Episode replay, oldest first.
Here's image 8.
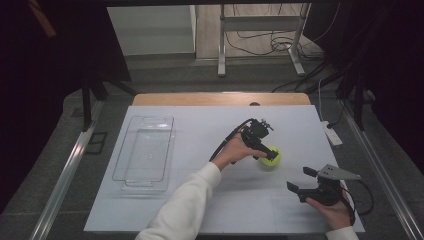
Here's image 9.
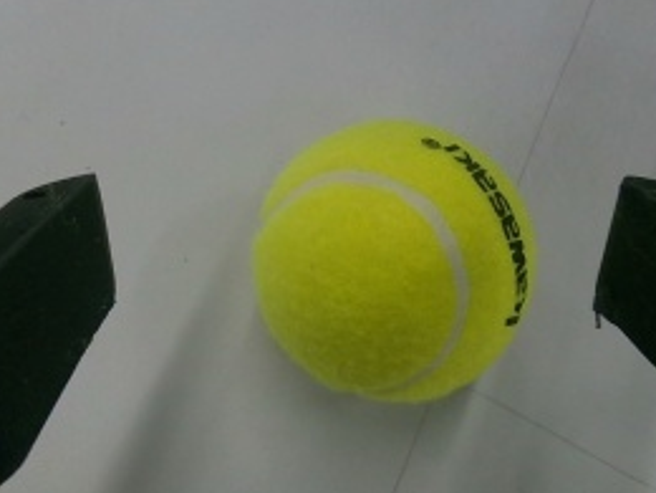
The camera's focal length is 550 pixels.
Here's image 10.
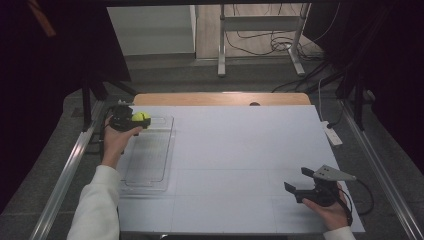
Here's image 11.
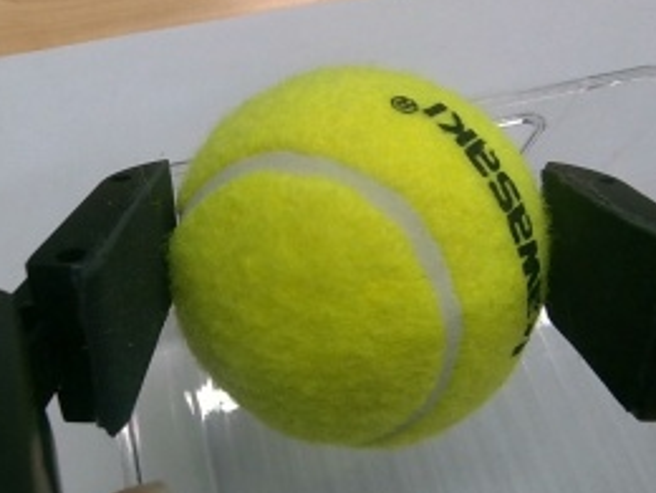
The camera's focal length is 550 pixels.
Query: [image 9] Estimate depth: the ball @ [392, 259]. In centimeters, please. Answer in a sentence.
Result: The ball @ [392, 259] appears at a camera distance of 10.5 cm.
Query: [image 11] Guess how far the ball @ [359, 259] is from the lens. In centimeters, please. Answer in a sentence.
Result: Along the camera's viewing axis, the ball @ [359, 259] is 8.3 cm out.
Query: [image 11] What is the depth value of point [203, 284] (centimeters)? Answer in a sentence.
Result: The z-distance from the camera to point [203, 284] is 9.4 cm.
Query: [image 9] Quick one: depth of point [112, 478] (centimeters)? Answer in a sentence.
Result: Point [112, 478] sits 13.8 cm from the camera.
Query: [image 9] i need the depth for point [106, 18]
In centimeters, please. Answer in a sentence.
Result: The range from the camera to point [106, 18] is 18.3 cm.
